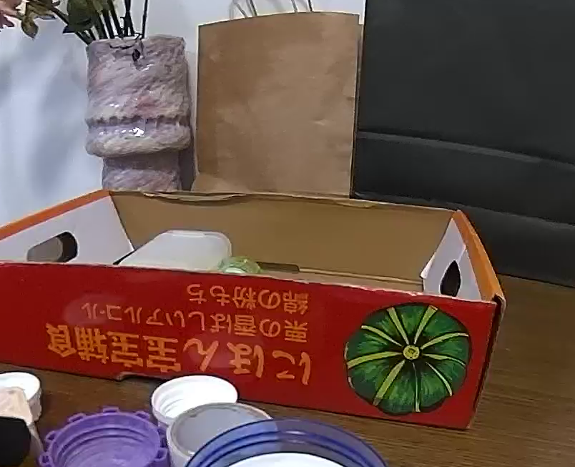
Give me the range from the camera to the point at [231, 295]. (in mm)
252 mm.
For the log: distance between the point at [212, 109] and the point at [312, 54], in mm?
145 mm.
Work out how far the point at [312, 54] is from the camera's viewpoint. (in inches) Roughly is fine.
23 in.
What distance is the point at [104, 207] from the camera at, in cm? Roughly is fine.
49 cm.
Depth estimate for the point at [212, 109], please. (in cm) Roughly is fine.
66 cm.
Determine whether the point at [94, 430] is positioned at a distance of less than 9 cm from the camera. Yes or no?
No.
